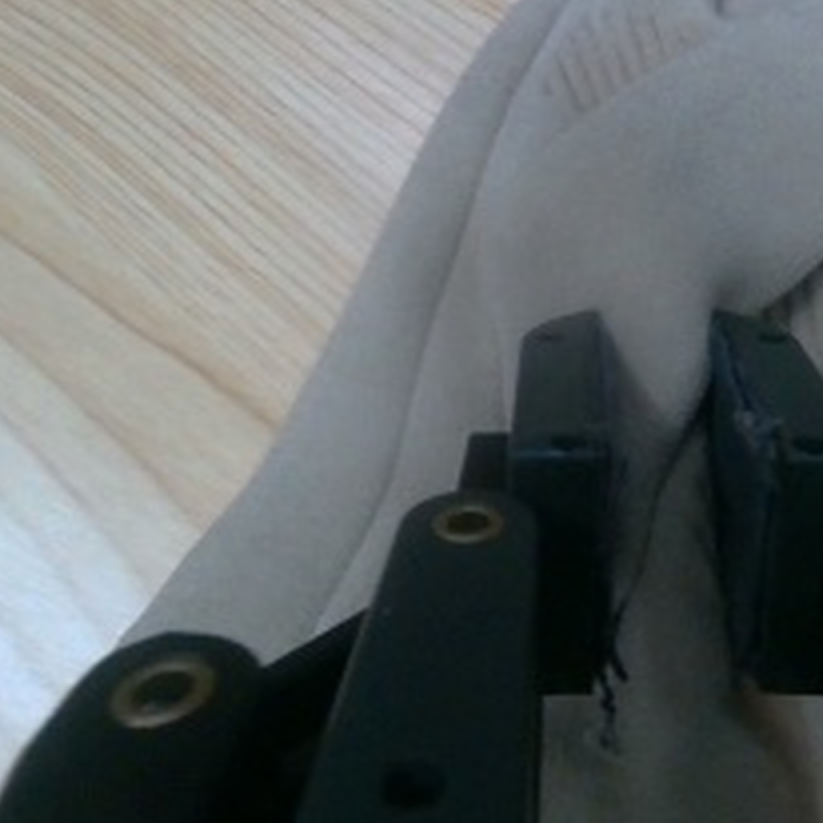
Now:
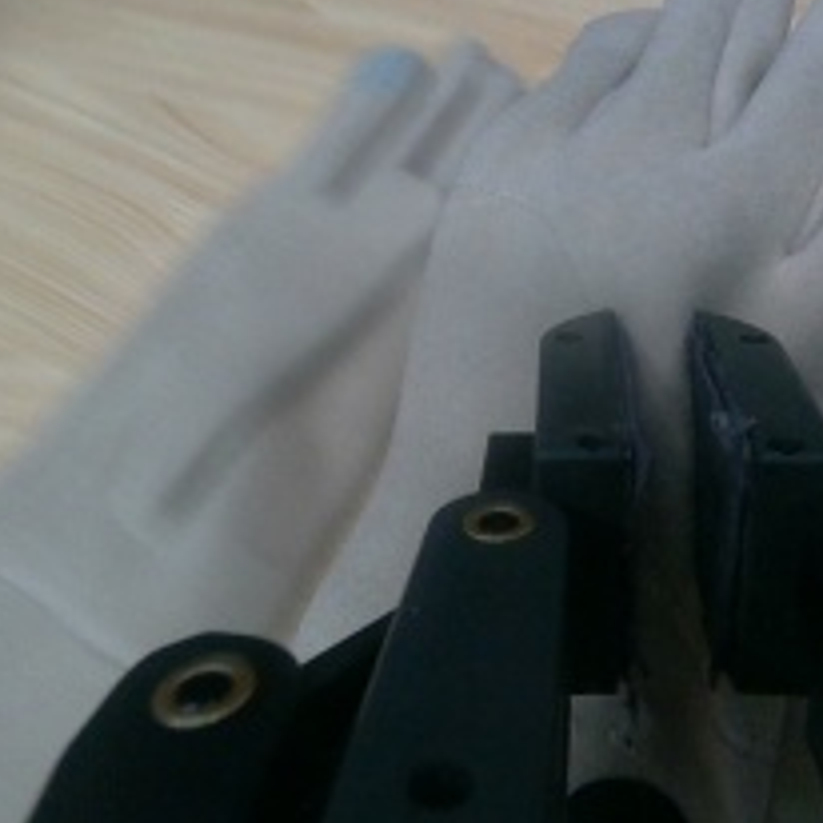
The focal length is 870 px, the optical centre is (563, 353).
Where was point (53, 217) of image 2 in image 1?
out of view
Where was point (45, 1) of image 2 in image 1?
out of view
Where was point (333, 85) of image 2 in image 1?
out of view
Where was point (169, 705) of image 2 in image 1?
on the gripper
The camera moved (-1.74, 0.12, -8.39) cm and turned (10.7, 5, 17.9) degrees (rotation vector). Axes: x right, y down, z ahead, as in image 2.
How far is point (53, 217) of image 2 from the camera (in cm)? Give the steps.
Match in image 1: out of view, so can't triangulate
Estimated depth: about 25.5 cm
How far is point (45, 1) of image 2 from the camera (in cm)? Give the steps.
Match in image 1: out of view, so can't triangulate
Estimated depth: about 31.6 cm
